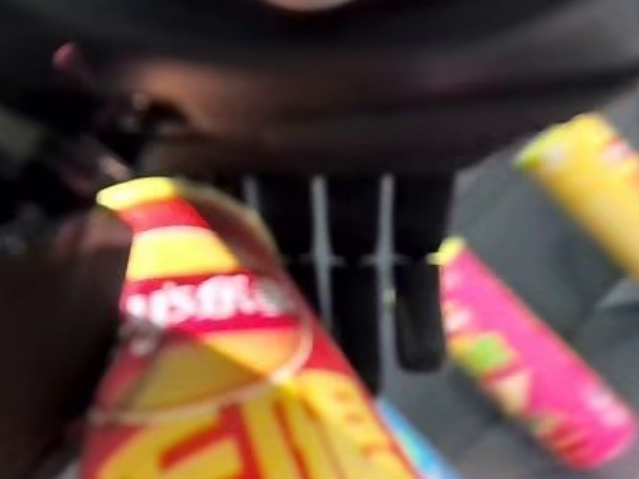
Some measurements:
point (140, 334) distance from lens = 7.3 centimeters
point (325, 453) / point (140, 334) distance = 3.4 centimeters
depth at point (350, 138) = 6.4 centimeters
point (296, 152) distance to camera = 7.3 centimeters
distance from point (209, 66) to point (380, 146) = 2.7 centimeters
